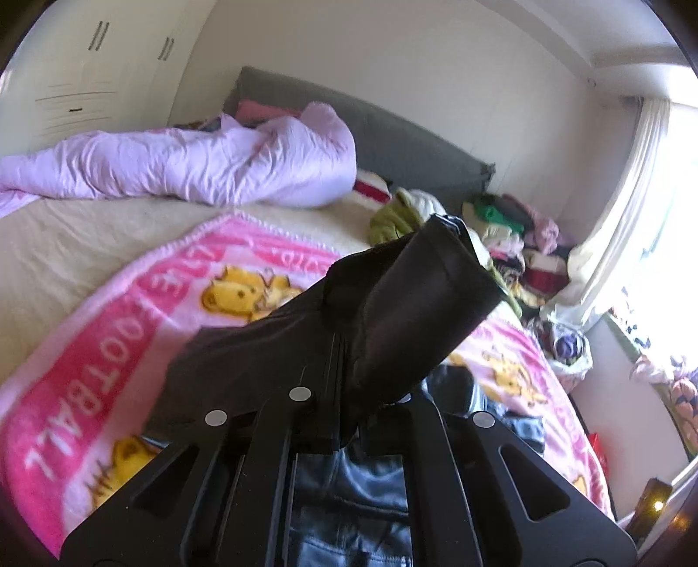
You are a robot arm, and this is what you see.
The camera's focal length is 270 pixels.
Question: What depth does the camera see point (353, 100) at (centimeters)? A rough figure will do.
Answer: About 171 centimeters from the camera.

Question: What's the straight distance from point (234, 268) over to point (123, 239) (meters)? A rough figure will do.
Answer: approx 0.27 meters

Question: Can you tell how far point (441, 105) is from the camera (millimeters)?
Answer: About 1757 millimeters from the camera.

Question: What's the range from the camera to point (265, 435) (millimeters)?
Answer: Point (265, 435) sits about 61 millimeters away.

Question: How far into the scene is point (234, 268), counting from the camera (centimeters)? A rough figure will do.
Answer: The camera is 45 centimeters from point (234, 268).

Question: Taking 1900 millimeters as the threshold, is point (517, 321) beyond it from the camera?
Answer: no

